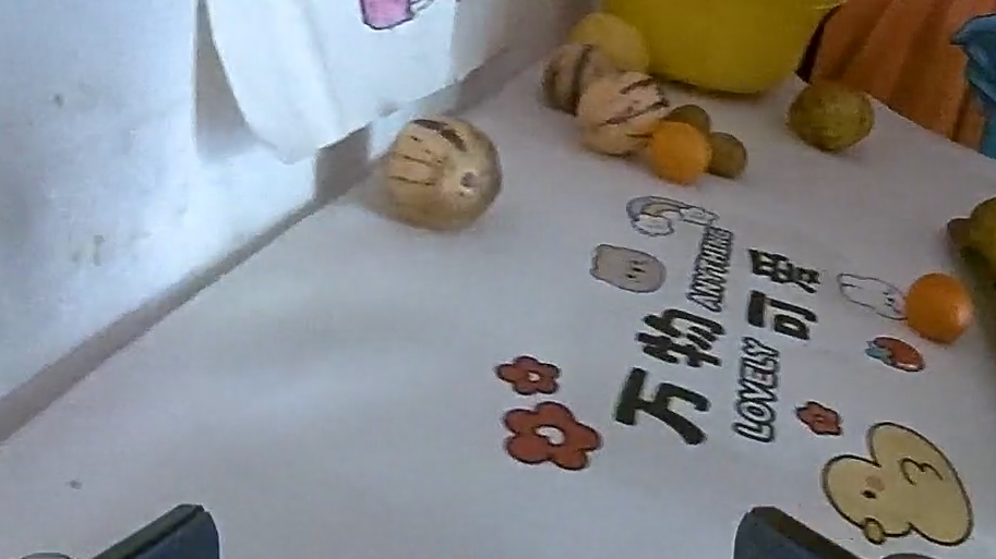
If the small orange @ (938, 306) is handed over to where the brown round fruit @ (442, 169) sits, which way does it travel in the image, left or right?
Left.
If the photo were rotated 180 degrees, would the small orange @ (938, 306) be to the right or left of the brown round fruit @ (442, 169)?
Left.
